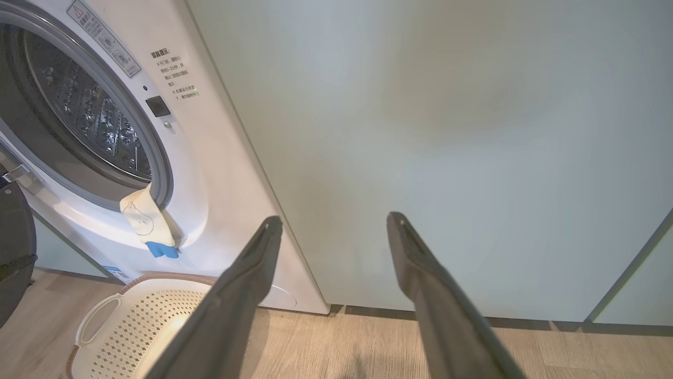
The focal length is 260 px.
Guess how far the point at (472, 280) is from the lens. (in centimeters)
~36.1 cm
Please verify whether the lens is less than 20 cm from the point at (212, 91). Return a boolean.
false
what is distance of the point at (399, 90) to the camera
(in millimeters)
~211 mm
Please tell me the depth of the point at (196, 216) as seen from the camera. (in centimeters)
~40.9 cm
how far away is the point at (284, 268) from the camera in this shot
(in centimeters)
~43.9 cm
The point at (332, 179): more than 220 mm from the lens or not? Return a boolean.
true
